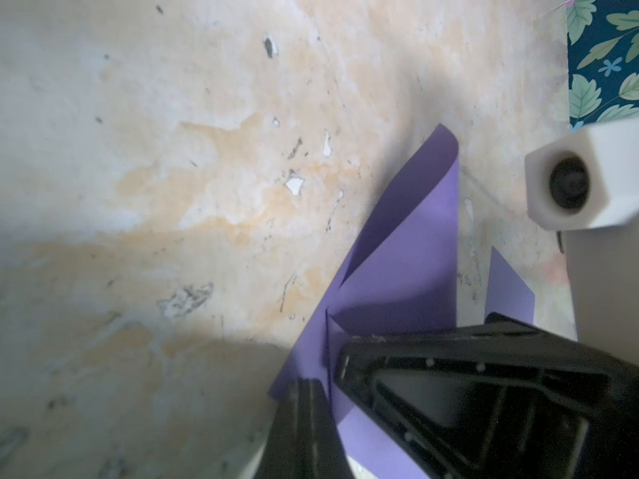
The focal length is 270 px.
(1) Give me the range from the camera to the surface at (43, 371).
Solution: 5.8 centimeters
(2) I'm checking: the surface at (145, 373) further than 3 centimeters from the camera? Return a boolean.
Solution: true
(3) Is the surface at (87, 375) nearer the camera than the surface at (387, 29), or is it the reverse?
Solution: the surface at (87, 375)
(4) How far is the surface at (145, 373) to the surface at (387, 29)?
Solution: 18.3 centimeters
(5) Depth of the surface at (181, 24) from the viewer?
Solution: 8.0 centimeters
